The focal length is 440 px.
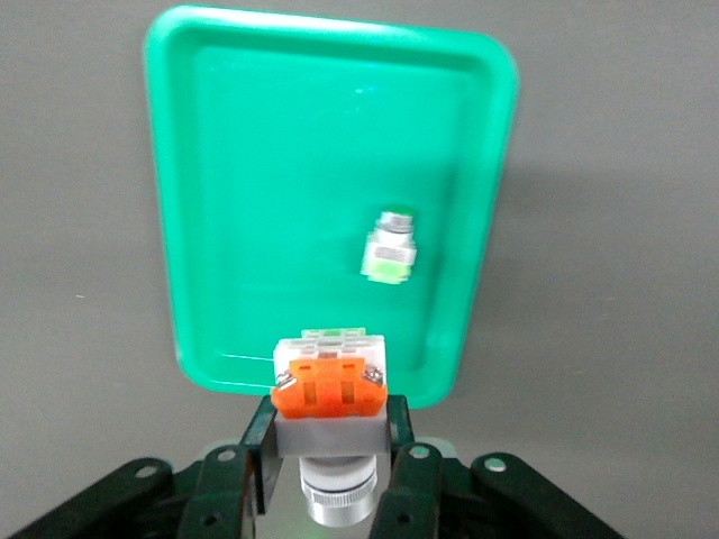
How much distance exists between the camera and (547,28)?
313 mm

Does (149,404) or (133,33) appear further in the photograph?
(149,404)

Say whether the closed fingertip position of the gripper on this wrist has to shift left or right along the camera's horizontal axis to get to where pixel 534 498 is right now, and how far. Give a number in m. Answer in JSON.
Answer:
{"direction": "right", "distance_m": 0.049}

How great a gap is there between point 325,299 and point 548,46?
0.275 meters

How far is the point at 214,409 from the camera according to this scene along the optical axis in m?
0.476

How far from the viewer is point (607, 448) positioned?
19.15 inches

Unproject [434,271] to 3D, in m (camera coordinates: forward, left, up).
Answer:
(0.396, -0.065, 0.003)

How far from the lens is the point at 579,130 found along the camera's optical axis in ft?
1.125

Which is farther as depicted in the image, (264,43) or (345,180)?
(345,180)

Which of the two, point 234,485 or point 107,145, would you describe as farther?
point 107,145

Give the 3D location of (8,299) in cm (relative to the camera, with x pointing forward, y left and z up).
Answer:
(42.2, 34.7, -2.4)

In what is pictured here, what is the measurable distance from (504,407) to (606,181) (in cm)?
24.9

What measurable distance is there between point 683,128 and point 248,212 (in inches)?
14.14

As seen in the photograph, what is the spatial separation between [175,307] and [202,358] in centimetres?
6.4

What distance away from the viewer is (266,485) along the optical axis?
0.131 m

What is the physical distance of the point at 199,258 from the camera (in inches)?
15.25

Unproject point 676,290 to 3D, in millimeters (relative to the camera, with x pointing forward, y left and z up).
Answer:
(401, -292, -15)

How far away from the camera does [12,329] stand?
0.437 meters

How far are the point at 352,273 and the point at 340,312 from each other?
43 mm

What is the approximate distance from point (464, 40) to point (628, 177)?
18.1 cm

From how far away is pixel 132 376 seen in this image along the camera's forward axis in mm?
460

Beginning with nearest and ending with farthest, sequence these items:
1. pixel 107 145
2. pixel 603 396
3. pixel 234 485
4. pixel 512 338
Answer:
1. pixel 234 485
2. pixel 107 145
3. pixel 512 338
4. pixel 603 396

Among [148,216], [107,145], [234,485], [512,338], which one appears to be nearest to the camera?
[234,485]

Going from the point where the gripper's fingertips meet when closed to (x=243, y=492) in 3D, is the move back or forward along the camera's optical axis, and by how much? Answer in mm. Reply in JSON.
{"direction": "back", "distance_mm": 67}

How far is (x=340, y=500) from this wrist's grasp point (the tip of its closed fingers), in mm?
23

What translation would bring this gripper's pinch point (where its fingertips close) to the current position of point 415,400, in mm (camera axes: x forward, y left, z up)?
(263, -62, -61)

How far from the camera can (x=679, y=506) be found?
52.3cm
